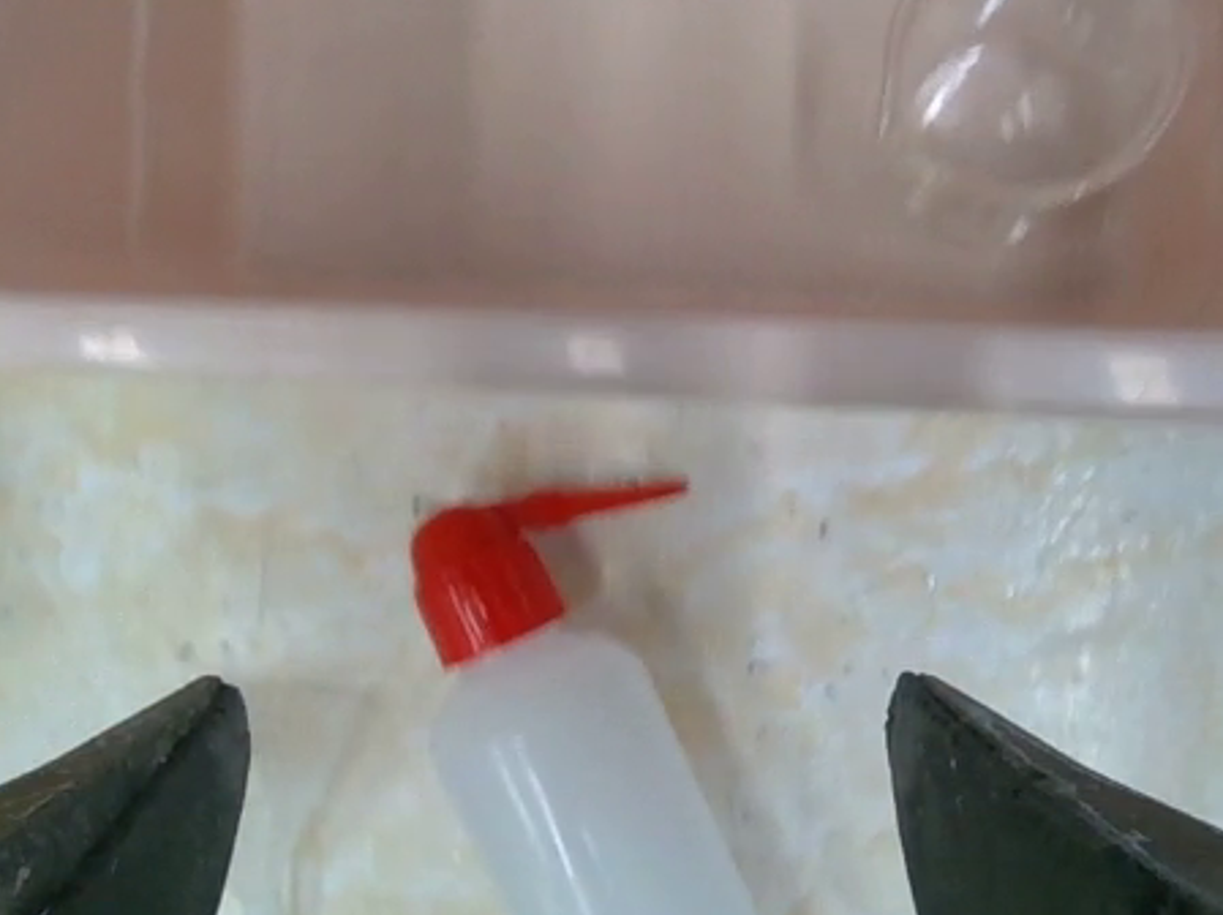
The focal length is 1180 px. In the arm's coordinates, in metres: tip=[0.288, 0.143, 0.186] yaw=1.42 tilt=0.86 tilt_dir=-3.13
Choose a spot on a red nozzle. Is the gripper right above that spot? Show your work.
Red nozzle: at (491, 600)
Where the gripper would land: (697, 600)
Gap right in the image ≈ -0.046 m
Gap up in the image ≈ 0.002 m
Image right, in the arm's axes = (cos(yaw), sin(yaw)) = (cos(1.42), sin(1.42)) = (0.150, 0.989)
Image up, in the arm's axes = (-sin(yaw), cos(yaw)) = (-0.989, 0.150)
Move = gap right * image right + gap up * image up = -0.046 * (0.150, 0.989) + 0.002 * (-0.989, 0.150) = (-0.009, -0.045) m
Target = tip + move = (0.288, 0.143) + (-0.009, -0.045) = (0.279, 0.098) m
Length of the move = sqrt((-0.009)^2 + (-0.045)^2) = 0.046 m
Lined up (within 0.02 m)? 0.046 >= 0.02, so no
